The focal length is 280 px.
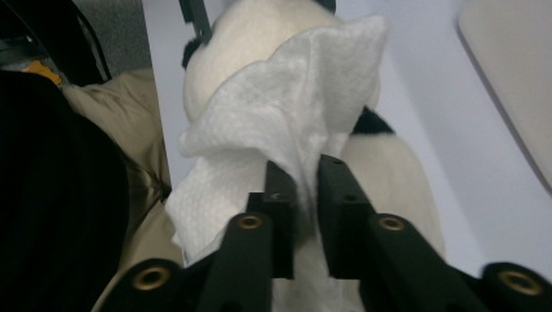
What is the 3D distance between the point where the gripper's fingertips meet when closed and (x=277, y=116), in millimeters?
23

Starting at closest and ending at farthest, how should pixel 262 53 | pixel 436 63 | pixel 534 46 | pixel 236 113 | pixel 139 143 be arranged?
pixel 236 113
pixel 262 53
pixel 534 46
pixel 436 63
pixel 139 143

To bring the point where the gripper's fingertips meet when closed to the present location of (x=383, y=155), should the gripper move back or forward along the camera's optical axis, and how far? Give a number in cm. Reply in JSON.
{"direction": "forward", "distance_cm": 2.1}

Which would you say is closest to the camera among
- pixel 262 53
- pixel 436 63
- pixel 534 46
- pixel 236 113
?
pixel 236 113

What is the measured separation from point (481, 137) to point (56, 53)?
62.1 centimetres

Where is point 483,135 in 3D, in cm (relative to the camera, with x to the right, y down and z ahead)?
(20.4, -2.0, 27.5)

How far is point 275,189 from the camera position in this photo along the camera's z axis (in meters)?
0.082

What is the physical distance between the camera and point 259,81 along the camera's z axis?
0.117 metres

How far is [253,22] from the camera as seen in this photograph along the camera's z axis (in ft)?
0.538

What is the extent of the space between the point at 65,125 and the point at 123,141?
62mm

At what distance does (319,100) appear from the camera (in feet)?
0.379

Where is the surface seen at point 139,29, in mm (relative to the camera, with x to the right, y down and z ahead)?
(-549, -513, 1135)

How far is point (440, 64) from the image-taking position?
306mm

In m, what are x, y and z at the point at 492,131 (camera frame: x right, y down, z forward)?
(0.214, -0.024, 0.277)

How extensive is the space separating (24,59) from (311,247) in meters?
1.452

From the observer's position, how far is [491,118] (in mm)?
282

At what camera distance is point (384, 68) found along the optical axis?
0.302 meters

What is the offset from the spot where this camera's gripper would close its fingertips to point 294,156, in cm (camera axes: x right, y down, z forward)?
(-0.2, -0.6, -1.4)

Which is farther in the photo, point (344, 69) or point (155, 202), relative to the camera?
point (155, 202)

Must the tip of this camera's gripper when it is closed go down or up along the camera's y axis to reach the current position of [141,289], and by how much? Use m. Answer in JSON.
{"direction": "down", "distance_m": 0.018}

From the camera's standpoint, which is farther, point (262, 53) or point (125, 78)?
point (125, 78)

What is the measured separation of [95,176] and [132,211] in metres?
0.067

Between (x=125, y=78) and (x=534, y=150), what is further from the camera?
(x=125, y=78)

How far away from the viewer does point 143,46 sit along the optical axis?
3.628 ft

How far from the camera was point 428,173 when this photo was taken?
10.25 inches

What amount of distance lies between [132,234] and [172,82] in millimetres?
194

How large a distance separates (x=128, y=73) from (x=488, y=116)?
446mm
